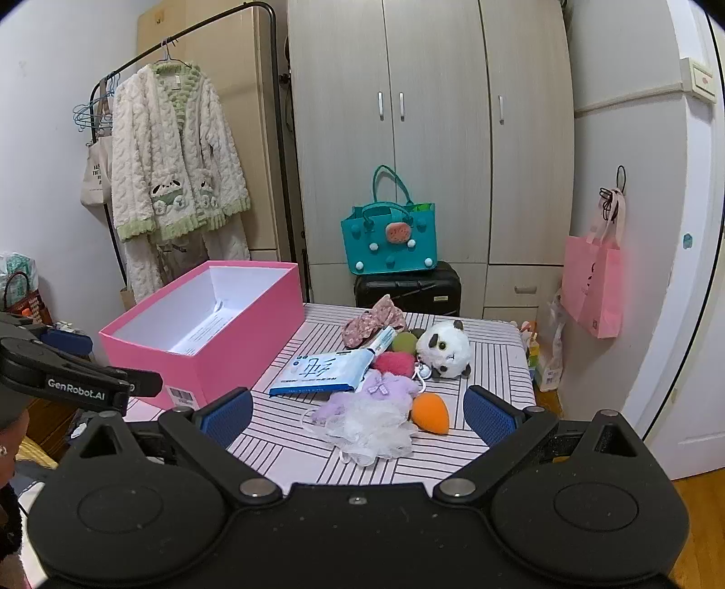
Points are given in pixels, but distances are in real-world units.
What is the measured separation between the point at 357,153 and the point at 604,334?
3.255 feet

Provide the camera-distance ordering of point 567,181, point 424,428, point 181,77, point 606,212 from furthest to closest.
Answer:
point 567,181, point 181,77, point 606,212, point 424,428

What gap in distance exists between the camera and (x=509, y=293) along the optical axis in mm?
1270

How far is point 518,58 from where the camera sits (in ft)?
2.746

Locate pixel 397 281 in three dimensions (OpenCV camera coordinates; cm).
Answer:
(13.1, -10.8, 108.2)

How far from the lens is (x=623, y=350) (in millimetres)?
725

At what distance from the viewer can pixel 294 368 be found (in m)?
0.447

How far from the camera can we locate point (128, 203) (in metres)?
0.806

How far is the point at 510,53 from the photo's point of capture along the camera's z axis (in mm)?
834

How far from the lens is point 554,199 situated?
1.062 meters

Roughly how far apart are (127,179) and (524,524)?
1.125 metres

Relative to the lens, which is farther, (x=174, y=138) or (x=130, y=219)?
(x=174, y=138)

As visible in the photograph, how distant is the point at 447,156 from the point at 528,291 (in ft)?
2.051

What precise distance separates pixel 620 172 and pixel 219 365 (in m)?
1.106

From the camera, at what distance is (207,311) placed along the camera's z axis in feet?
2.035

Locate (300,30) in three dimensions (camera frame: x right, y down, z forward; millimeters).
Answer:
(-202, -1031, 884)

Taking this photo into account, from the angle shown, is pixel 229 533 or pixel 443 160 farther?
pixel 443 160

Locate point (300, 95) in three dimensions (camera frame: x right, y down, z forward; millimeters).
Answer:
(-201, -783, 1011)

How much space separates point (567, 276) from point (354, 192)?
809 millimetres

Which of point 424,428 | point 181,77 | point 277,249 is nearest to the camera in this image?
point 424,428

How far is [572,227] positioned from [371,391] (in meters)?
1.169

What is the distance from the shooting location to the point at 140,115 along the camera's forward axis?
0.751 m

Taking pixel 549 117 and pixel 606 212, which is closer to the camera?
pixel 606 212
